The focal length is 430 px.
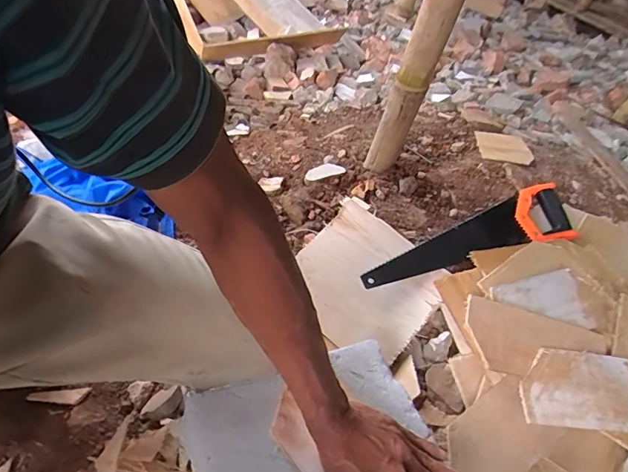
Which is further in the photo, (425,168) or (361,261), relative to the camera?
(425,168)

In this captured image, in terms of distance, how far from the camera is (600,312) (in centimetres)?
63.5

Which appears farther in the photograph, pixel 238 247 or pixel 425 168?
pixel 425 168

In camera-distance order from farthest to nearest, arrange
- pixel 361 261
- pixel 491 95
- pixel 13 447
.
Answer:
pixel 491 95 > pixel 361 261 > pixel 13 447

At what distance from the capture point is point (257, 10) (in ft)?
4.875

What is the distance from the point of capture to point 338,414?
42.7 cm

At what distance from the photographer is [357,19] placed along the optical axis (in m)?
1.749

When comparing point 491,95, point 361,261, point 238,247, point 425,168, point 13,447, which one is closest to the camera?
point 238,247

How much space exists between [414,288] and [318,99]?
0.784m

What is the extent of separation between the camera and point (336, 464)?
413 millimetres

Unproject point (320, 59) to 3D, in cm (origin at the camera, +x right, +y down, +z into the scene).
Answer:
(2.1, -59.6, 143.9)

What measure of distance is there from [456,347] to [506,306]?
94 mm

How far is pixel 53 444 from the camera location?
1.741 feet

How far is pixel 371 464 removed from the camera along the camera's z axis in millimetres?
407

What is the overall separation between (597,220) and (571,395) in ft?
1.428

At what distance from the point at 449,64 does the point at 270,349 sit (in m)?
1.386

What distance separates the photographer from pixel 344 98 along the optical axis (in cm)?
128.6

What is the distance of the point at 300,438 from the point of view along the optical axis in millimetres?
451

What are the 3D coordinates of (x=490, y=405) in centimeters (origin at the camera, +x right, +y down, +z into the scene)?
(22.9, 22.0, 55.4)

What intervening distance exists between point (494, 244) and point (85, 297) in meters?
0.599

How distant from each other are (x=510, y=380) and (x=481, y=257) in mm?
184

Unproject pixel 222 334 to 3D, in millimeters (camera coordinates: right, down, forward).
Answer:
(-97, 104, 452)

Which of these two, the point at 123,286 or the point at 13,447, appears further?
the point at 13,447
